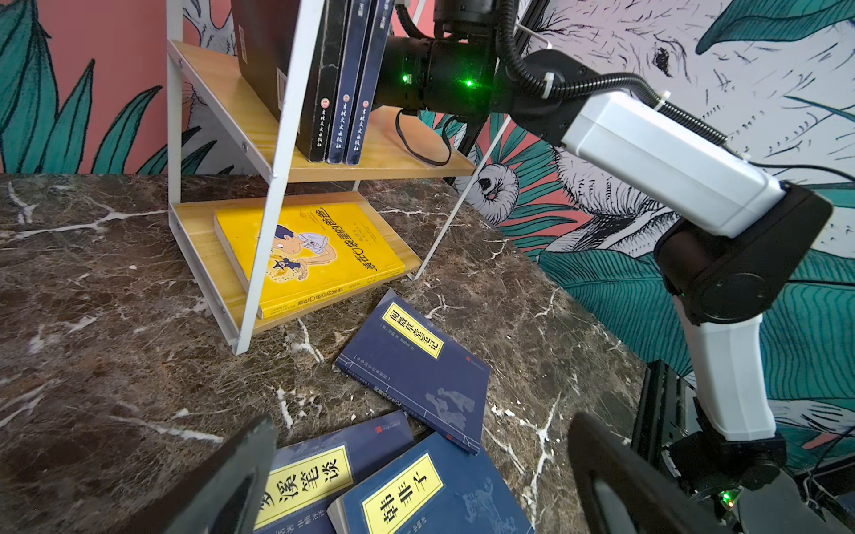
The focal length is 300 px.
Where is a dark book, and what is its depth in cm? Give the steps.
Pixel: (402, 357)
Edges: (362, 326), (483, 419)
Size in pixels = sqrt((483 - 362)^2 + (419 - 326)^2) = 153 px
True size: about 18.4 cm
Depth = focal length * true size / size in pixels = 300 * 18.4 / 153 = 36.1 cm
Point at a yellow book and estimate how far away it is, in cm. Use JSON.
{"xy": [331, 252], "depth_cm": 40.6}
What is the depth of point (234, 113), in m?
0.230
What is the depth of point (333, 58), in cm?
18.9
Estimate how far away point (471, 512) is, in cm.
29.1
